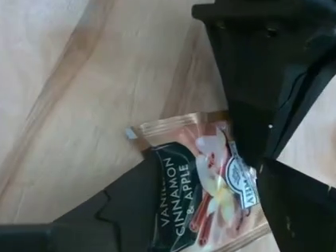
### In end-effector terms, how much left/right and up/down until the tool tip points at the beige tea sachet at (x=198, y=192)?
4mm left, then 4mm down.

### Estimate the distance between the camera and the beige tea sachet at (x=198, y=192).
98mm.

